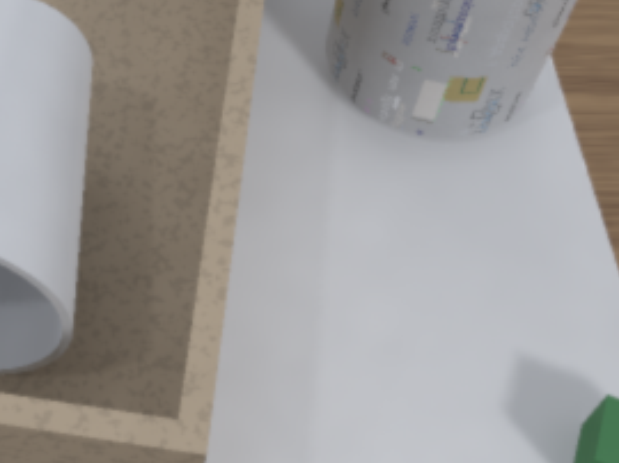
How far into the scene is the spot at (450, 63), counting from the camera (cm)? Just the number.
40
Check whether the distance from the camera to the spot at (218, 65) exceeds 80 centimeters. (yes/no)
No.
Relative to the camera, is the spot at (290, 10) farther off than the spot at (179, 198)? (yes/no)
Yes.
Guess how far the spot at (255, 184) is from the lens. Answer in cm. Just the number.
42
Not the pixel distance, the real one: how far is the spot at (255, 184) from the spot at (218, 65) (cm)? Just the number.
6
